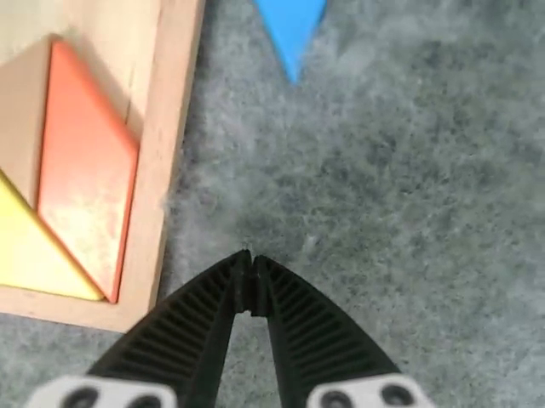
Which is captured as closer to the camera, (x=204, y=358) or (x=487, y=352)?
(x=204, y=358)

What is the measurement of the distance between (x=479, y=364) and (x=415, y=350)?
2.6 centimetres

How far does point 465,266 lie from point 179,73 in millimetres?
111

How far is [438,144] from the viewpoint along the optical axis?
12.1 cm

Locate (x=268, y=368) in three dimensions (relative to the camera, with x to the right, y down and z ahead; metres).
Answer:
(-0.004, 0.058, 0.136)

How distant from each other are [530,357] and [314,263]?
0.091 m

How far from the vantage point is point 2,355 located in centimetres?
13.3

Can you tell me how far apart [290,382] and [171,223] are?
65mm

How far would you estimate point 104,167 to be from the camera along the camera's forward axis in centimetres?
10.9

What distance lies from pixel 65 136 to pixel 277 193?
62 millimetres

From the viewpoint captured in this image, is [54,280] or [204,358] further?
[54,280]

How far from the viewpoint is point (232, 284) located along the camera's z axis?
107 millimetres

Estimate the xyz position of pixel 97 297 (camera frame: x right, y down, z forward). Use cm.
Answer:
(-5.7, 2.9, 11.9)

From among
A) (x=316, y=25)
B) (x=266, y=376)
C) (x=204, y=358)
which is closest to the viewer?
(x=204, y=358)

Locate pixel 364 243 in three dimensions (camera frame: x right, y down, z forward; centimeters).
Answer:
(2.8, 1.3, 12.8)

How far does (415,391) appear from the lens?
75 millimetres

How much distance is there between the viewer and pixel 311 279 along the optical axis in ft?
0.427

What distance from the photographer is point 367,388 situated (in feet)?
0.246

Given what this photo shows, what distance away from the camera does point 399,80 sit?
0.379 feet

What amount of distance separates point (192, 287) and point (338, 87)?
2.82 inches

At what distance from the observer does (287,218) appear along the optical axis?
0.409 feet

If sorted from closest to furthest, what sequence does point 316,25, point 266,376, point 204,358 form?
1. point 204,358
2. point 316,25
3. point 266,376
